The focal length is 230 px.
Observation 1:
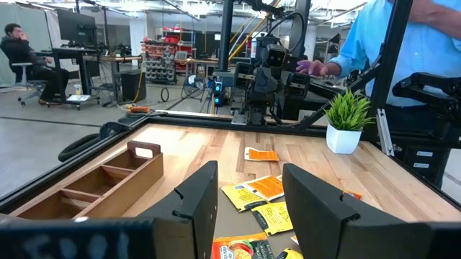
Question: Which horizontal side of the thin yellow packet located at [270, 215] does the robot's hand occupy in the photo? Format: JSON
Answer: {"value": "left"}

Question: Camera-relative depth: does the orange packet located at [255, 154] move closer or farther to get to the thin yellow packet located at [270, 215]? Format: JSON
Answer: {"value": "closer"}

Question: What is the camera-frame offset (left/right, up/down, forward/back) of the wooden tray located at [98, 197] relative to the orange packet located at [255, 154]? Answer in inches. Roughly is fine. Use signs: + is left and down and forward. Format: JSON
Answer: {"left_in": 9, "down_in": 1, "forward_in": -10}

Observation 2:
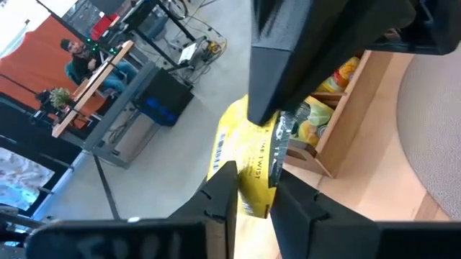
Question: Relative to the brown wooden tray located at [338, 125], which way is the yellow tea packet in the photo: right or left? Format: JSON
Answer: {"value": "left"}

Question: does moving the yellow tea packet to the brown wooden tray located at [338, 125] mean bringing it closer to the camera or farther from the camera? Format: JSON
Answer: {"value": "farther"}

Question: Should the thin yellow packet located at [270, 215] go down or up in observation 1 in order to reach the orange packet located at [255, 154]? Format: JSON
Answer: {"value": "up"}

